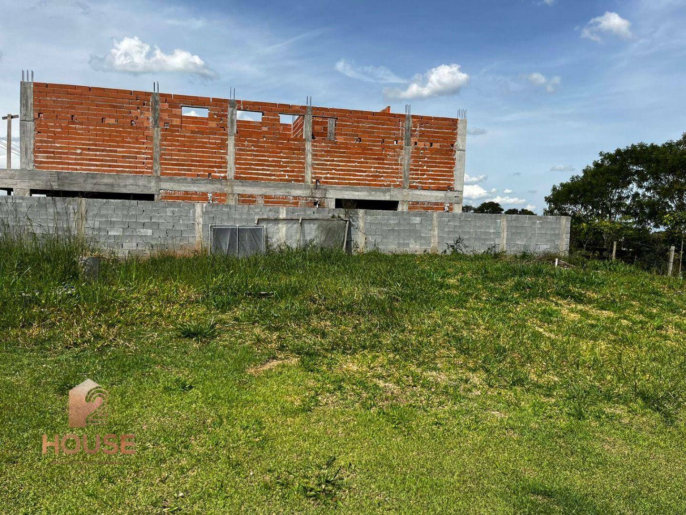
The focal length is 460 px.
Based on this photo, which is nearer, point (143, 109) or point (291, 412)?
point (291, 412)

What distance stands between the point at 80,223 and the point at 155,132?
17.2 ft

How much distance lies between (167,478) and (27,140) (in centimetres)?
1488

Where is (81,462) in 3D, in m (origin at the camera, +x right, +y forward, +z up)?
(-1.77, 3.14, -1.39)

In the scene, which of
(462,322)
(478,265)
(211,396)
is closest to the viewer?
(211,396)

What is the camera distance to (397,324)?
6254mm

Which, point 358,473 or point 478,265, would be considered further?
point 478,265

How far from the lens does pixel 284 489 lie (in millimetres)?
2930

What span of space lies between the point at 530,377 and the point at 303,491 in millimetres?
3075

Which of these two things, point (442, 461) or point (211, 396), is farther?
point (211, 396)

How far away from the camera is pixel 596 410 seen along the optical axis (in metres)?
4.31

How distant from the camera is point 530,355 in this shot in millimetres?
5504

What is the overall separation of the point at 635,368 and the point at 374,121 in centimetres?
1319

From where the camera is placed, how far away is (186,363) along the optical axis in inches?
192

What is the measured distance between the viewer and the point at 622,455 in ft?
11.8

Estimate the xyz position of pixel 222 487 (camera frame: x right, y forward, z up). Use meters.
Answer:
(-0.76, 2.94, -1.46)

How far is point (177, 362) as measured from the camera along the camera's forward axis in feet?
16.0

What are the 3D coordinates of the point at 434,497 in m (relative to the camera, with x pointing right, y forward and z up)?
(0.58, 2.94, -1.52)

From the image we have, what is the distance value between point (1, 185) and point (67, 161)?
1.87m

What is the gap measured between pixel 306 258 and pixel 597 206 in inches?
945

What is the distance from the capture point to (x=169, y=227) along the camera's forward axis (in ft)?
37.4

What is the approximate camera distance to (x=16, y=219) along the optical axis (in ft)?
31.8

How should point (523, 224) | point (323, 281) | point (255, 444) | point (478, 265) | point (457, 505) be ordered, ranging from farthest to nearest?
point (523, 224), point (478, 265), point (323, 281), point (255, 444), point (457, 505)
